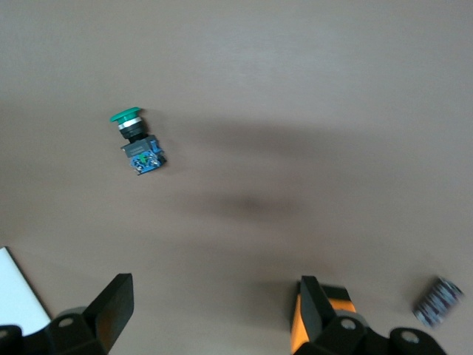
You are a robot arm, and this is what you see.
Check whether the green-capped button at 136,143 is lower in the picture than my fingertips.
no
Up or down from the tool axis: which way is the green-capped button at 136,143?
up
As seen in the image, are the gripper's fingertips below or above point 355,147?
below
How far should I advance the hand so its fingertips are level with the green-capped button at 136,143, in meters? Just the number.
0.193
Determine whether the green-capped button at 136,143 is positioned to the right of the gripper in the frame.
no
